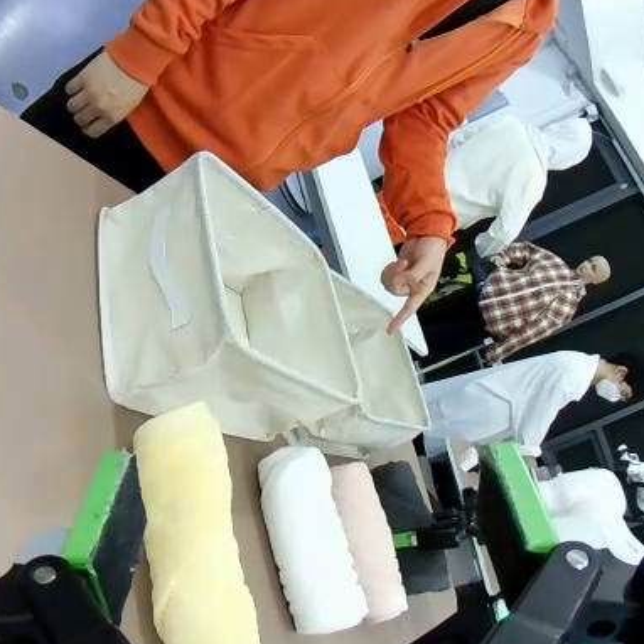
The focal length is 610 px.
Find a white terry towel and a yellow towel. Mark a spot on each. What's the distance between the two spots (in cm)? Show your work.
White terry towel: at (309, 543), depth ~ 60.9 cm
Yellow towel: at (204, 604), depth ~ 42.5 cm
Difference in the image plane ~ 8.6 cm
Depth difference = 60.9 - 42.5 = 18.4 cm
Straight-line distance = sqrt(difference in the image plane**2 + depth difference**2) = sqrt(8.6**2 + 18.4**2) = 20.3 cm
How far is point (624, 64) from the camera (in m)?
3.75
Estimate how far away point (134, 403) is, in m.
0.54
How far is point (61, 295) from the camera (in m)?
0.52
